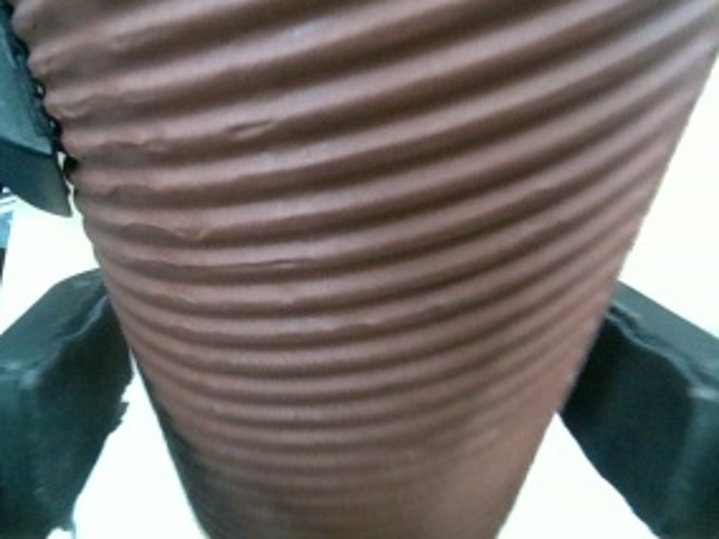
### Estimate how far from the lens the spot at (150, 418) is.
approximately 0.191 m

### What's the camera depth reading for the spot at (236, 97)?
approximately 0.039 m

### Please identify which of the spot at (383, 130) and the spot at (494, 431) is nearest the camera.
the spot at (383, 130)

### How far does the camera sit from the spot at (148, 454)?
approximately 0.183 m

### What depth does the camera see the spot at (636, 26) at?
approximately 0.043 m

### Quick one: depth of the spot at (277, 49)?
approximately 0.038 m

